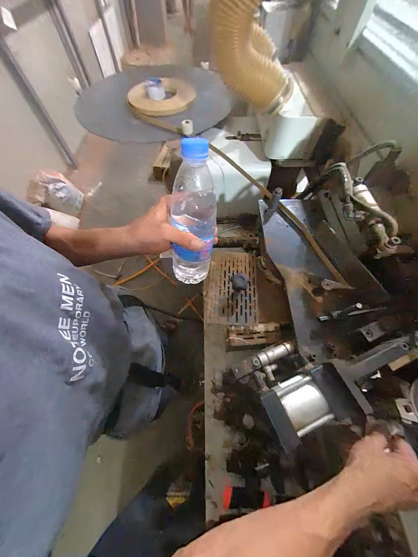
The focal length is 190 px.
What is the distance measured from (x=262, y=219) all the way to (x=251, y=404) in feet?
1.91

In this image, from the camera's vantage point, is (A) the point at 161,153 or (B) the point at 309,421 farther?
(A) the point at 161,153

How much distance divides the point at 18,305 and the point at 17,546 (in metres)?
0.17

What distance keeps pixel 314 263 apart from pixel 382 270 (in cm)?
13.3

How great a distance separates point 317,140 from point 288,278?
20.72 inches

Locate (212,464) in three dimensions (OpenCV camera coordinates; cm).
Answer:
(1.2, 56.0, 58.6)

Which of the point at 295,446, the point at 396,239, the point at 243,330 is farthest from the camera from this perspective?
the point at 295,446

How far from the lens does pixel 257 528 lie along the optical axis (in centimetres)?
23.4

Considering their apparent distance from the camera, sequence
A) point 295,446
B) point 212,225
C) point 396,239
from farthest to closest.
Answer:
1. point 295,446
2. point 396,239
3. point 212,225

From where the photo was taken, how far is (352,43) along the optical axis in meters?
0.57

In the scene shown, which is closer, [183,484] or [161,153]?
[183,484]

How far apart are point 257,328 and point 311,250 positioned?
25.2 cm

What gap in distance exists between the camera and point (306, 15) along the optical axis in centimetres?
80.4

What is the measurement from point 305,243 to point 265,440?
58.7 centimetres

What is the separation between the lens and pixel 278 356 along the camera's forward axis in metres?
0.42

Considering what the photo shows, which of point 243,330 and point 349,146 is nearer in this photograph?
point 243,330

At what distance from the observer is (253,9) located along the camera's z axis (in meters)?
0.60

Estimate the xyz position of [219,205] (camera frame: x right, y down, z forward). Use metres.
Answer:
(0.049, -0.337, 0.899)

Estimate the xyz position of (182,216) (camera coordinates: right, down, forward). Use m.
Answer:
(-0.038, -0.087, 0.273)

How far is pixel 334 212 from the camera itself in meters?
0.54

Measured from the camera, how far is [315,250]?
1.695 feet

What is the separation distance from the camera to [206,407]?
653 millimetres

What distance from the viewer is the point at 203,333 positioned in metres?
0.74
